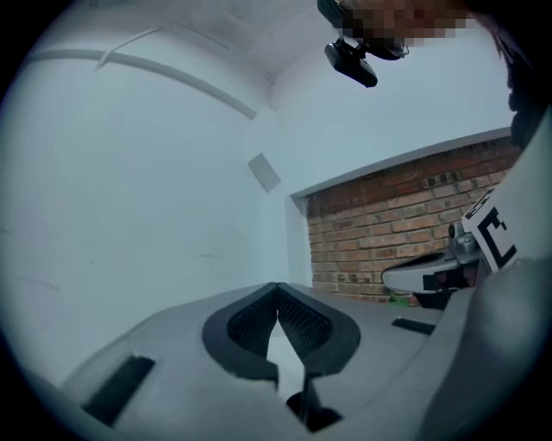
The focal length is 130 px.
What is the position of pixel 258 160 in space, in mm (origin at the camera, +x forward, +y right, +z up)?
(748, -110, 362)

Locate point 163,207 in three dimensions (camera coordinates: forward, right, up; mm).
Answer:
(427, -455, 51)

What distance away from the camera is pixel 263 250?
29.74 inches

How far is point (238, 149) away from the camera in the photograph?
767 millimetres

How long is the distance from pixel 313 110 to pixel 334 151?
41.0cm

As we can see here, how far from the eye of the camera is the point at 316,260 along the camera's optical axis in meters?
0.774

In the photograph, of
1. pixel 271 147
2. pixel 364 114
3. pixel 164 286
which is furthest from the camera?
pixel 271 147

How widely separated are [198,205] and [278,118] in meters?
0.942

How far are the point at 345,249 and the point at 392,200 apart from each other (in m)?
0.355

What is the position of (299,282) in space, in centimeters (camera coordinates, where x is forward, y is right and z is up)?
(71.2, 13.7, -36.6)

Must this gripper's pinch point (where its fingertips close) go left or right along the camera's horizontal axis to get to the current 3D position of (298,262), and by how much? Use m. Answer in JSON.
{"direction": "right", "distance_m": 0.125}

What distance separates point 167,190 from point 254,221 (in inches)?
18.31

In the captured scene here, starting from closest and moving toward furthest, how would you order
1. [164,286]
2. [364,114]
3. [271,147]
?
[164,286]
[364,114]
[271,147]

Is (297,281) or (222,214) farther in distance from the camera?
(297,281)

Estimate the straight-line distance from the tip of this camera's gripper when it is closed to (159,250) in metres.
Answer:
0.534

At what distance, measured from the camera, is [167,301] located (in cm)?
35.9

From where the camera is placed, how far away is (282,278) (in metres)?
0.680

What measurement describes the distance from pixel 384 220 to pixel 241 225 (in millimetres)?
739

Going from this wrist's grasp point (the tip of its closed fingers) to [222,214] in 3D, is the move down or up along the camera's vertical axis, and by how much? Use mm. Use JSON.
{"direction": "up", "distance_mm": 82}

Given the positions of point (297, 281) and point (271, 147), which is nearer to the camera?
point (297, 281)

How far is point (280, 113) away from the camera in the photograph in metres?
0.969

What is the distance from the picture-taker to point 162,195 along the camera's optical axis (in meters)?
0.429

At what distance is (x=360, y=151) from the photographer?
515 mm

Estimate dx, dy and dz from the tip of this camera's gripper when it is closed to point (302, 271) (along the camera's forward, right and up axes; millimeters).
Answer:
(634, 148, -261)

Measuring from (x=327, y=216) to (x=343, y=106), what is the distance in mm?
691

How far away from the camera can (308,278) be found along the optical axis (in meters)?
0.764

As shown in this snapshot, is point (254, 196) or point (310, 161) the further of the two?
point (254, 196)
